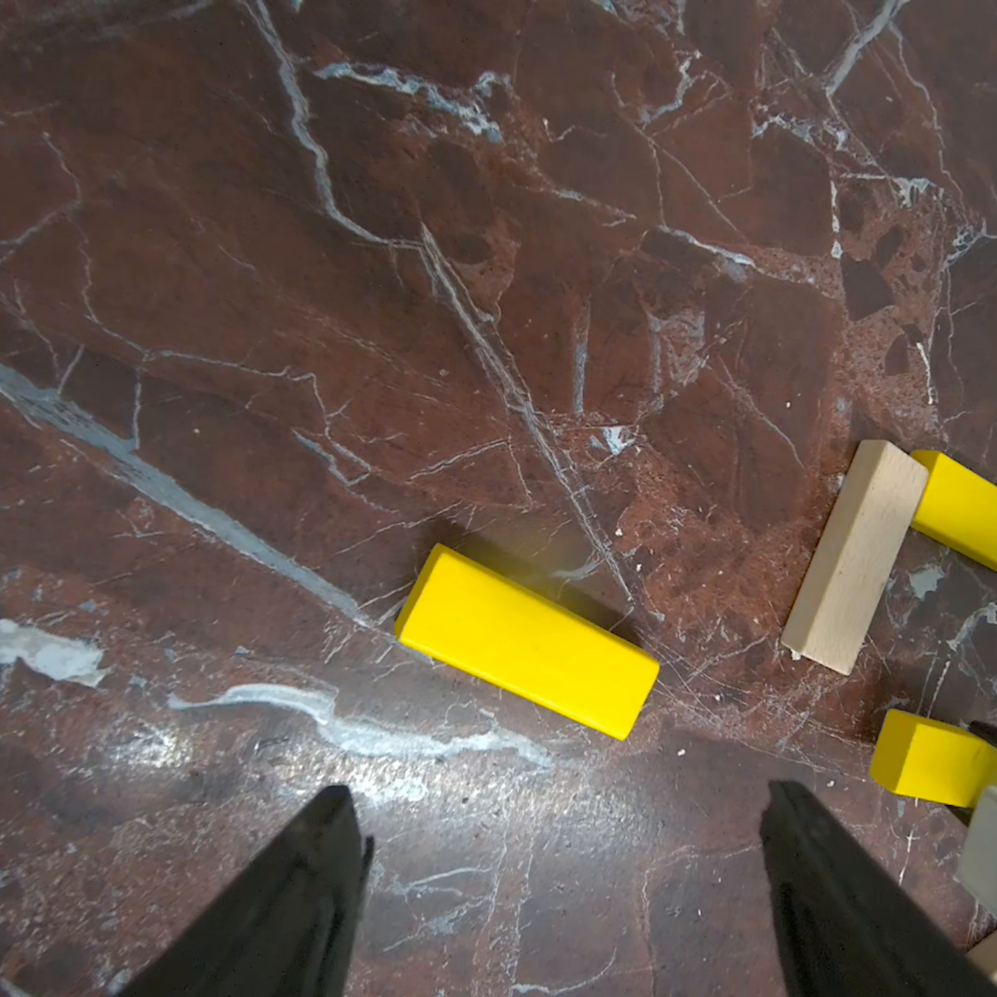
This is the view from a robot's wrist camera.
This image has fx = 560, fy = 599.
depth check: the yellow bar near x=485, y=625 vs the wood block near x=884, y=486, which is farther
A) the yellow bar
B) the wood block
B) the wood block
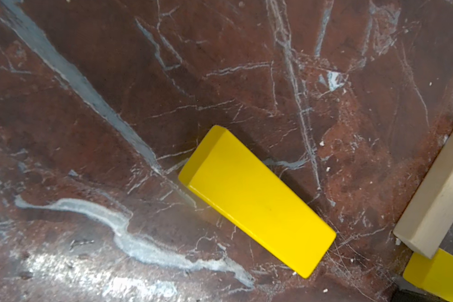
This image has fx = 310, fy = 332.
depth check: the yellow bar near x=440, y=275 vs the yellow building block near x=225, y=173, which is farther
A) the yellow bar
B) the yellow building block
A) the yellow bar
